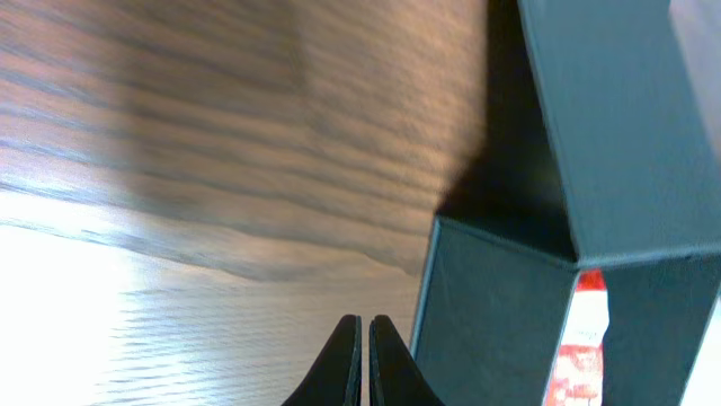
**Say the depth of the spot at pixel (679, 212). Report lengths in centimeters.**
19.2

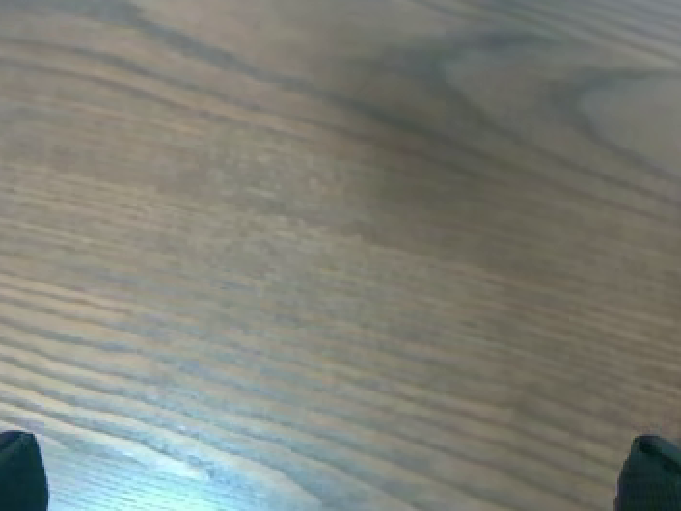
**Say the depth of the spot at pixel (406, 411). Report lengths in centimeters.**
33.8

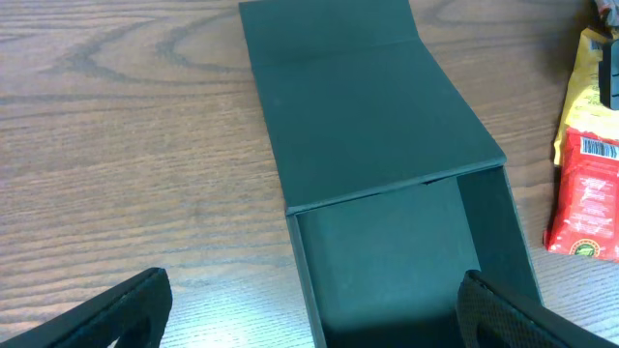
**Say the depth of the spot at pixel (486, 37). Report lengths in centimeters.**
38.5

